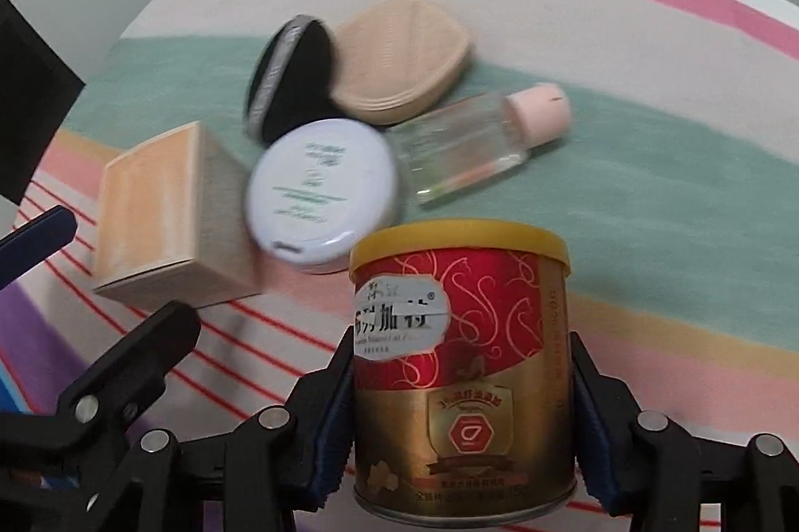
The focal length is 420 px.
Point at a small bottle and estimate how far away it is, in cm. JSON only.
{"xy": [454, 147], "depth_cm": 14.4}
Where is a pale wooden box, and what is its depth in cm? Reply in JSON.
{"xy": [171, 199], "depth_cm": 10.4}
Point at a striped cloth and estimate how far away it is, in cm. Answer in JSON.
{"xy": [730, 197], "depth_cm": 13.8}
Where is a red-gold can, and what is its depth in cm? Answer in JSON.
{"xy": [462, 340], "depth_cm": 7.6}
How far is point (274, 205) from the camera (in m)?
0.133
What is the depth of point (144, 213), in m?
0.102
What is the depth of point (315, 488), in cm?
6.3
